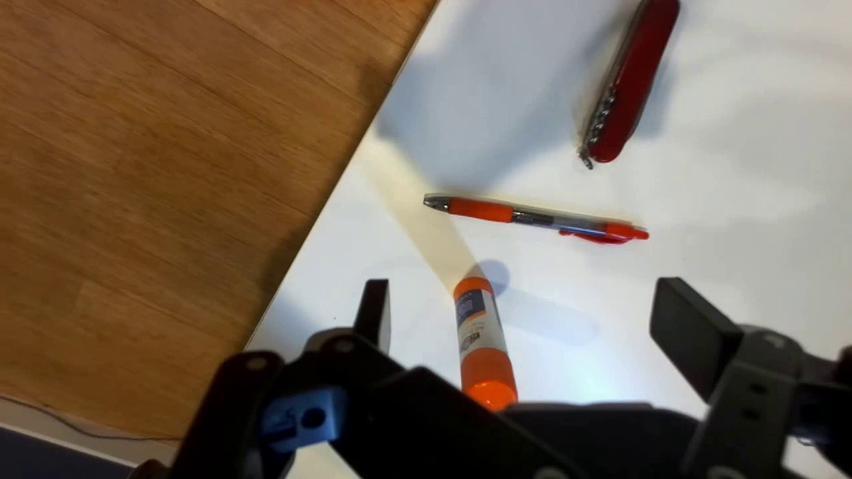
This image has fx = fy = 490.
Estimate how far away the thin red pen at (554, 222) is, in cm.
30.9
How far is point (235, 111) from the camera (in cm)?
103.5
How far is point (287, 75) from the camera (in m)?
1.01
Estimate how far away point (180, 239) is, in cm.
115.1
